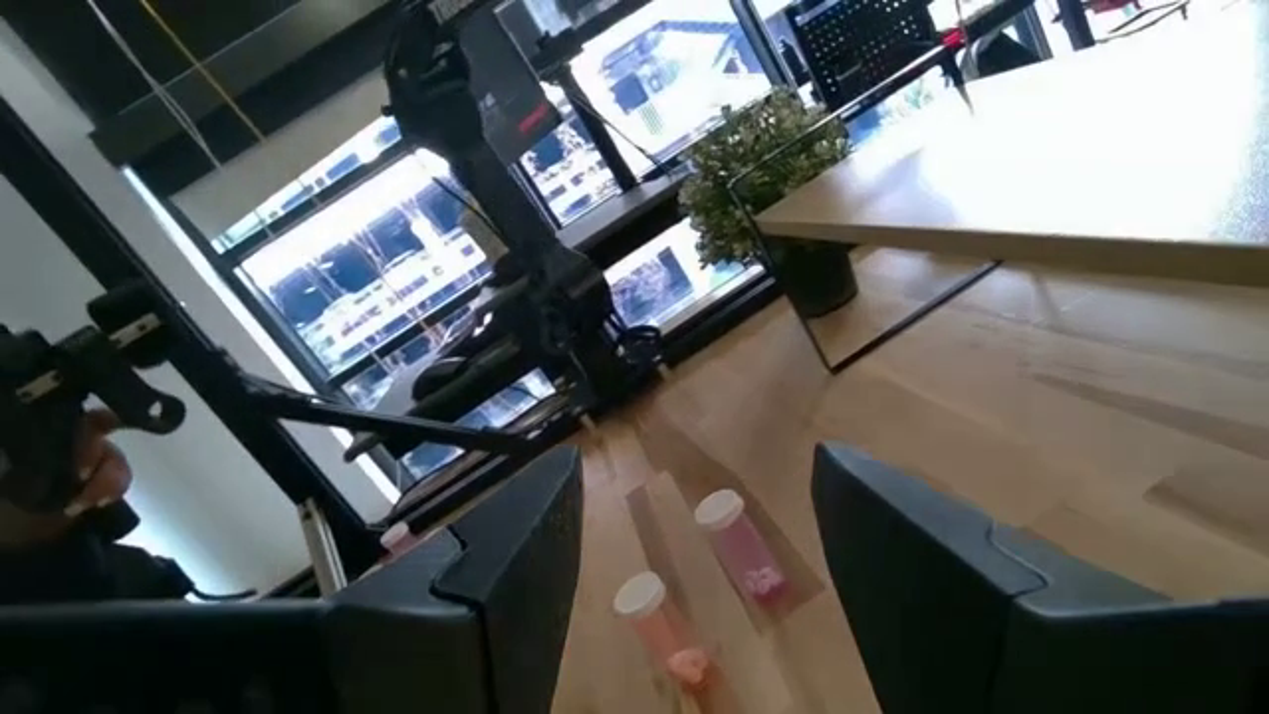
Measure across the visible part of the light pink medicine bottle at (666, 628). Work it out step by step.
True size ≈ 6.7 cm
Edges: (627, 581), (707, 677)
Size in pixels = √((707 - 627)² + (677 - 581)²) = 125 px
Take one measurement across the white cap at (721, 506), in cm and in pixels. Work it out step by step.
True size ≈ 2.7 cm
Edges: (701, 527), (736, 492)
Size in pixels = √((736 - 701)² + (527 - 492)²) = 49 px
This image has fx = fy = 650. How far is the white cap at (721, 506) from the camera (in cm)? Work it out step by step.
Depth = focal length · true size / size in pixels = 650 · 2.7 / 49 = 35.8 cm
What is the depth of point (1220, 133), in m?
0.222
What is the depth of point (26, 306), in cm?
287.0
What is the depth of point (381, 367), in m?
3.564
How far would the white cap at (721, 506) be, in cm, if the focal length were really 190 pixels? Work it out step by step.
Depth = focal length · true size / size in pixels = 190 · 2.7 / 49 = 10.5 cm
